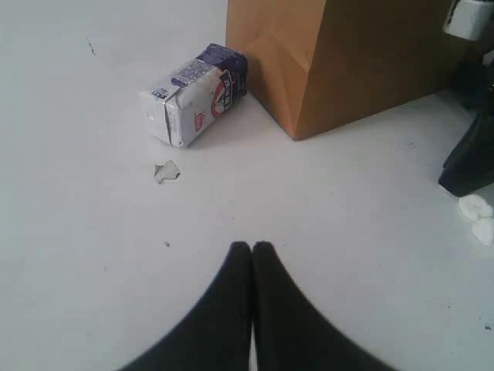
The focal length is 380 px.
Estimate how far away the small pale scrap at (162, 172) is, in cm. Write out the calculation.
True size ≈ 2.0 cm
Opposite edges: (153, 175), (178, 168)
Size in the image = √((178 − 153)² + (175 − 168)²) = 26 px
Depth = focal length × true size / size in the image = 380 × 2.0 / 26 = 29.2 cm
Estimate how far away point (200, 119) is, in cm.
32.3
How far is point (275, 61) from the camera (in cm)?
33.1
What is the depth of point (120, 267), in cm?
24.7
